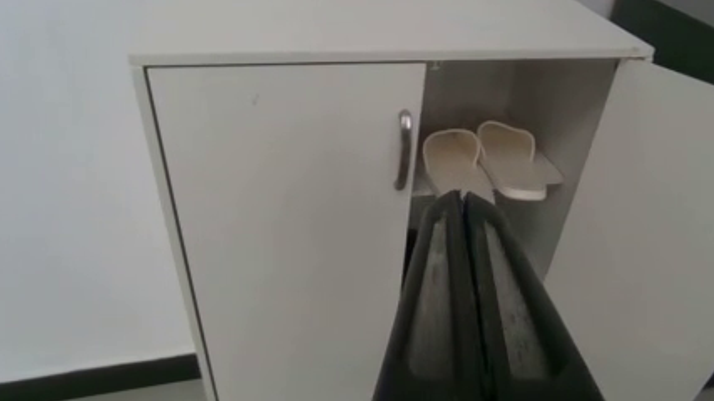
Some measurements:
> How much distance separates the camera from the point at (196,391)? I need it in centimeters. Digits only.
104.1
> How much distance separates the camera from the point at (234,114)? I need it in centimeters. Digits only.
49.0
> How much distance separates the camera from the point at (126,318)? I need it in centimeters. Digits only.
97.0
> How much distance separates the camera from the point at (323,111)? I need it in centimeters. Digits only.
50.9
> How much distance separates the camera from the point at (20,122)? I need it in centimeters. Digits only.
75.5
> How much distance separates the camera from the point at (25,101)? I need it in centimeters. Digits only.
74.2
